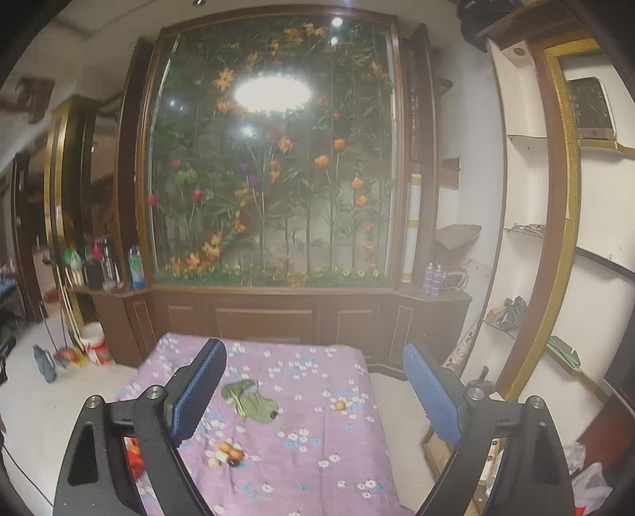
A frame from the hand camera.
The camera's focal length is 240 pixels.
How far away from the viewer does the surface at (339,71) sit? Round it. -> 1.2 m
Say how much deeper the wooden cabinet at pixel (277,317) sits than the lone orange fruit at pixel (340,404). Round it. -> 0.9 m
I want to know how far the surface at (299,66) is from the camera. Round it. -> 1.2 m
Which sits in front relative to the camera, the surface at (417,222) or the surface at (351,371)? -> the surface at (351,371)
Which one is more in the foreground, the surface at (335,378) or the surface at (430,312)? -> the surface at (335,378)
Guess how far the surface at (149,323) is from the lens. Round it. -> 1.6 m
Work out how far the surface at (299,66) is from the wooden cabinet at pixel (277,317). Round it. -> 1.7 m
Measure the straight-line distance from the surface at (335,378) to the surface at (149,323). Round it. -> 1.6 m
